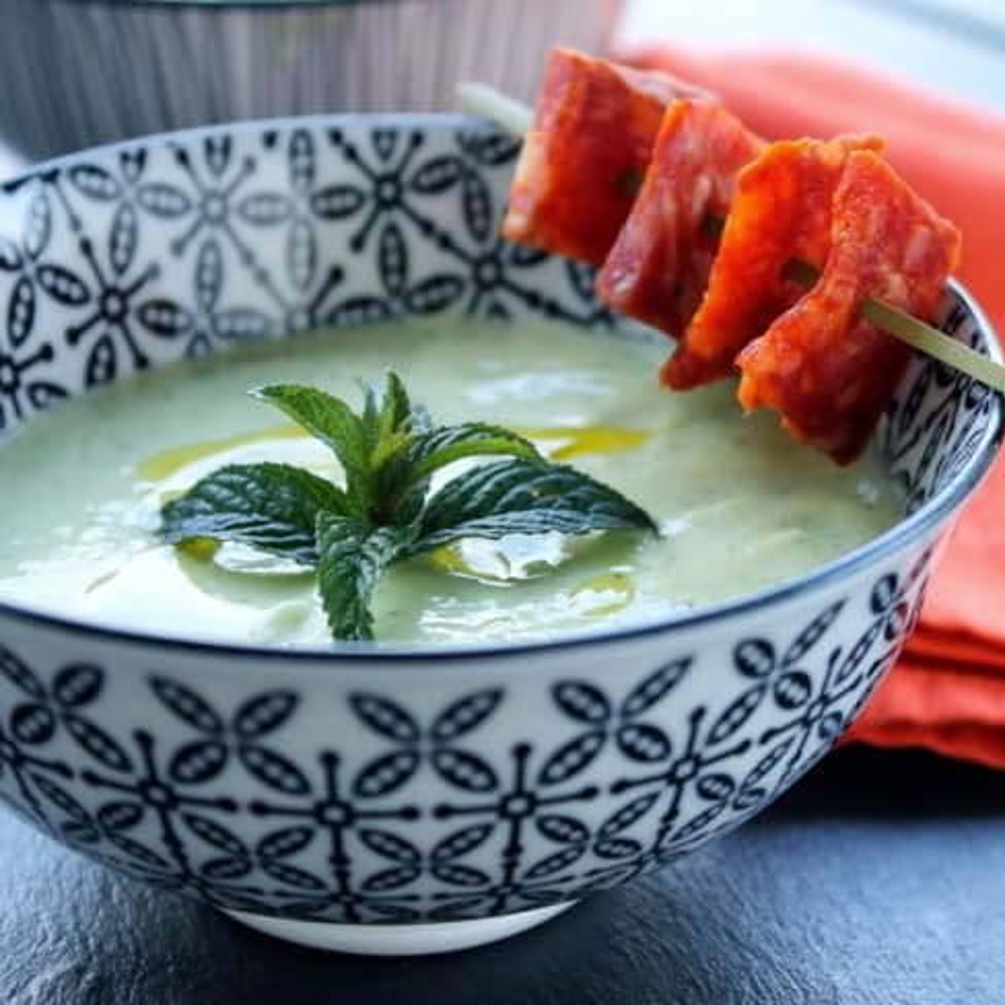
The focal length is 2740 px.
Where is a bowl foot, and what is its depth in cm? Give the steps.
Pixel: (398, 933)
Edges: (225, 913), (571, 905)
Size in pixels = √((571 − 225)² + (913 − 905)²) = 346 px
Actual size ≈ 4.5 cm
Depth = focal length × actual size / size in pixels = 2740 × 4.5 / 346 = 35.6 cm
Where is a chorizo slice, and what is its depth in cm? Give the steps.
Pixel: (828, 320)
Edges: (800, 439), (907, 188)
Size in pixels = √((907 − 800)² + (439 − 188)²) = 273 px
Actual size ≈ 3.8 cm
Depth = focal length × actual size / size in pixels = 2740 × 3.8 / 273 = 38.1 cm
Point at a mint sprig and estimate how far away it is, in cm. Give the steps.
Pixel: (390, 497)
Edges: (163, 509), (637, 505)
Size in pixels = √((637 − 163)² + (509 − 505)²) = 474 px
Actual size ≈ 6.4 cm
Depth = focal length × actual size / size in pixels = 2740 × 6.4 / 474 = 37.0 cm
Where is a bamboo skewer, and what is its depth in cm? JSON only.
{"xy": [1001, 379], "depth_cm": 36.1}
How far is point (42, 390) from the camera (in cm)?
42.5
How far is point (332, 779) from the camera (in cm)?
30.8
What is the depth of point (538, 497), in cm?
37.1
